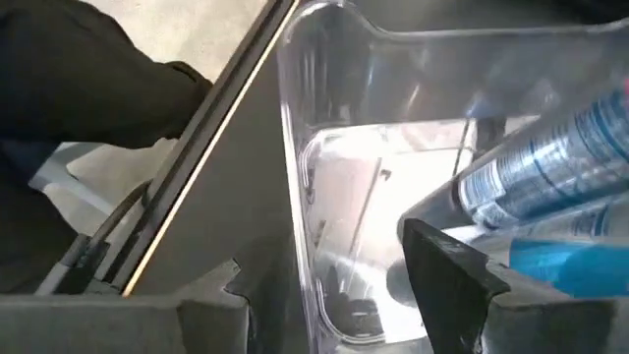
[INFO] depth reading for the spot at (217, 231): 20.8 centimetres
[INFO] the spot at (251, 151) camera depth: 23.0 centimetres
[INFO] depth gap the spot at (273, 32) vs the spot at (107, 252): 8.0 centimetres
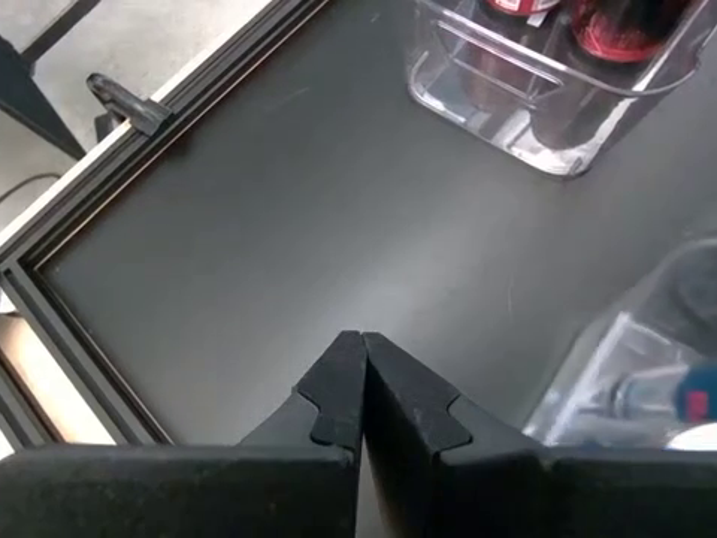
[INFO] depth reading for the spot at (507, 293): 31.9 centimetres
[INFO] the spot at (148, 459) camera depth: 3.4 centimetres
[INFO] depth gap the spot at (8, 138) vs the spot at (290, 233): 102.4 centimetres
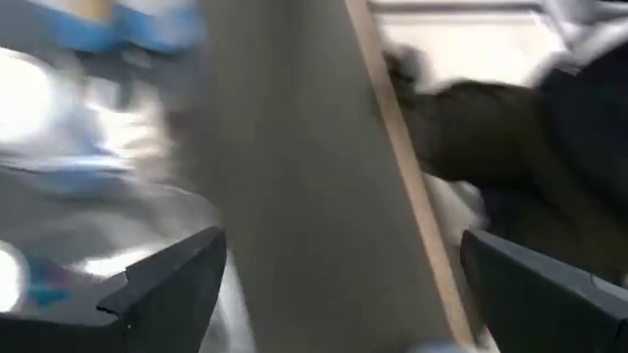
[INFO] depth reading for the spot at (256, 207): 36.3 centimetres
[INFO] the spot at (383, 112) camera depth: 44.0 centimetres
